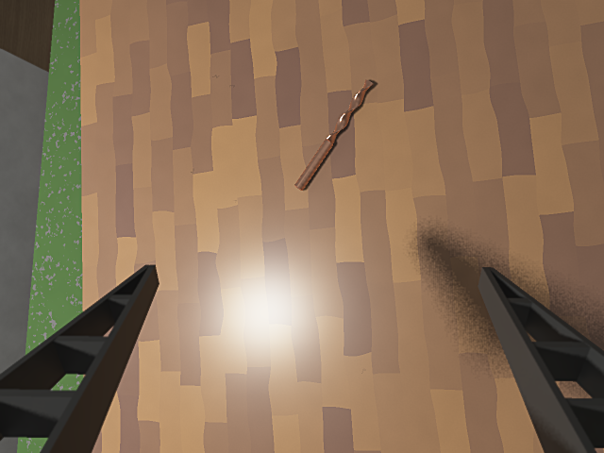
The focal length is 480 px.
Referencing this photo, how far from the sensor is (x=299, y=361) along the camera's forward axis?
282 mm

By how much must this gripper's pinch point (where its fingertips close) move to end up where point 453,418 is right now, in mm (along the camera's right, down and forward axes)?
(75, 85, 95)

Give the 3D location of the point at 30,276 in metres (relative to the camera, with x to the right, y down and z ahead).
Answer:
(-0.387, 0.072, 0.685)

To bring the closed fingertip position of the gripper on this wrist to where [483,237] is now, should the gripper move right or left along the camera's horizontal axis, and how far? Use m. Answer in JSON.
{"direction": "right", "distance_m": 0.092}

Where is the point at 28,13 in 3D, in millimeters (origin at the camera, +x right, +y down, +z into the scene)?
(-926, -722, 1628)

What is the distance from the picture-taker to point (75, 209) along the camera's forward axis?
34.4 centimetres

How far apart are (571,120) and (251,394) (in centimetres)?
23.4

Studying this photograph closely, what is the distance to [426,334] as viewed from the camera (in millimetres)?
261

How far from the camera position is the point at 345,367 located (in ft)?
0.90

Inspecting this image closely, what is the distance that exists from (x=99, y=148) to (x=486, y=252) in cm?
26.7

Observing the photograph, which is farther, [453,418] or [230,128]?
[230,128]

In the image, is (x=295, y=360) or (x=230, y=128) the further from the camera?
(x=230, y=128)

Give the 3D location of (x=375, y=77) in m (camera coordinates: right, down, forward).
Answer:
(0.043, -0.088, 0.284)

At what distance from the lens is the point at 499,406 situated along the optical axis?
0.25m

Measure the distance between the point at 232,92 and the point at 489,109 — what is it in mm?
158

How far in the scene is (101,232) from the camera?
335 mm

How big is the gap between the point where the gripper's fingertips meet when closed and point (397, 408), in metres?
0.14

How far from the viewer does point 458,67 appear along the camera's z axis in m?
0.27

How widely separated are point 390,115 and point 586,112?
0.10m

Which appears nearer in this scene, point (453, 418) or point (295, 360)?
point (453, 418)

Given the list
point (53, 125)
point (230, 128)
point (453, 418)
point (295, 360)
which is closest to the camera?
point (453, 418)

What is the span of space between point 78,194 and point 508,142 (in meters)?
0.29

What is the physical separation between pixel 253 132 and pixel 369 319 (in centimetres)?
13.6

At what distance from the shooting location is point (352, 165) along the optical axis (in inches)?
11.15

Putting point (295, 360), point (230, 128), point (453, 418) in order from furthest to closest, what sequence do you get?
1. point (230, 128)
2. point (295, 360)
3. point (453, 418)

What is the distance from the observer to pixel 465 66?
10.57 inches

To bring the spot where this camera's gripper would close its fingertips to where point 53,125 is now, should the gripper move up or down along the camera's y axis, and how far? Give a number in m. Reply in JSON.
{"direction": "up", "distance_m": 0.092}
